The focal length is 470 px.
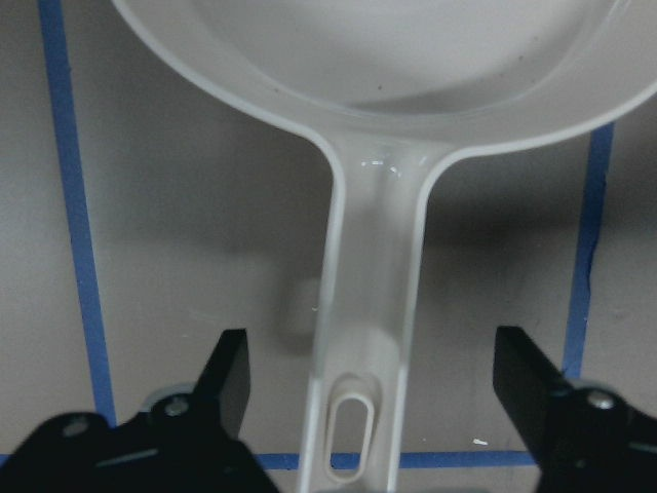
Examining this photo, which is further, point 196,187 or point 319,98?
point 196,187

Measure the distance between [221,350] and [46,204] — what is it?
5.87 inches

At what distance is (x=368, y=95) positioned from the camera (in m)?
0.19

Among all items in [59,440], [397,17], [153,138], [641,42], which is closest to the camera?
[59,440]

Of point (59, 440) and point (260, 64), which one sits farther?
point (260, 64)

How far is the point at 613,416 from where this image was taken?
3.85 inches

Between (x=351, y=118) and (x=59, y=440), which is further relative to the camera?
(x=351, y=118)

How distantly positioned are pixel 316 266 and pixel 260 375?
6.1 cm

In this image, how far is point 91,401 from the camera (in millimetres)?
235

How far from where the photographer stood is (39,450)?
9.0 cm

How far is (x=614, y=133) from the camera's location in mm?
217

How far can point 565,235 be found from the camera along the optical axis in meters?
0.22

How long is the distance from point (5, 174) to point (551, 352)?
0.27 m

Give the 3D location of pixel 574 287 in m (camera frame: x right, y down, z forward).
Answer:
(0.116, 0.020, 0.227)

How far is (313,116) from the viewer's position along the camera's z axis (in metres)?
0.18

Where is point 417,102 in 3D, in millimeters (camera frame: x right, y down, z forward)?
(35, -59, 195)

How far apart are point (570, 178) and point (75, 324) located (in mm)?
244

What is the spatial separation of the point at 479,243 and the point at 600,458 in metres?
0.14

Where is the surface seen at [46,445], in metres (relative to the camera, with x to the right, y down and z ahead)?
(-0.055, 0.039, 0.091)

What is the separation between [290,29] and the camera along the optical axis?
18.8 cm

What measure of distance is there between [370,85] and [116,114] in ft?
0.38

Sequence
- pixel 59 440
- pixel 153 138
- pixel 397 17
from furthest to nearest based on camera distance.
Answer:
pixel 153 138 > pixel 397 17 > pixel 59 440

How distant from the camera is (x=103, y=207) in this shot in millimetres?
220
